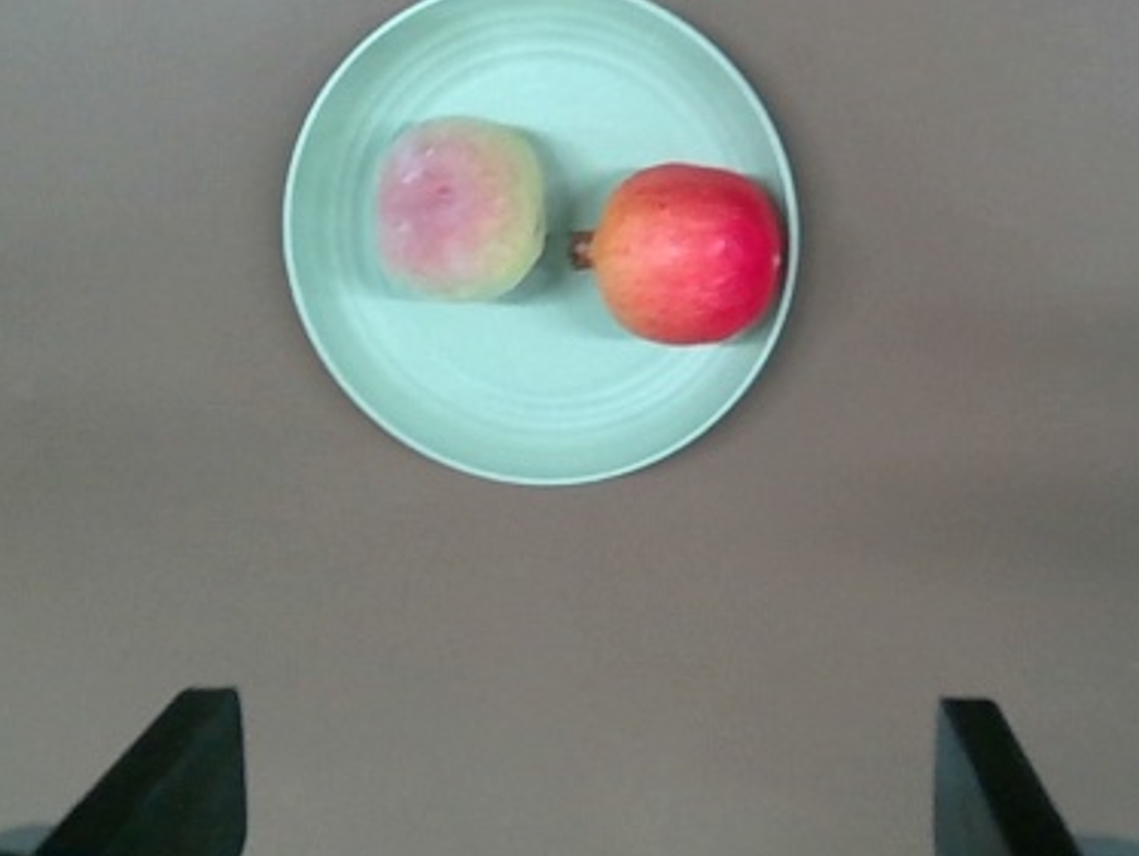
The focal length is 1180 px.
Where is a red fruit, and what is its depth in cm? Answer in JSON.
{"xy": [686, 245], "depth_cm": 46.4}
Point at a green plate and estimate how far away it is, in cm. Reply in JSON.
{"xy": [525, 388], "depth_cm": 55.0}
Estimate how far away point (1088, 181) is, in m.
0.528
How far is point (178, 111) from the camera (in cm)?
54.0
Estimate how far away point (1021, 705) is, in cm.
57.4
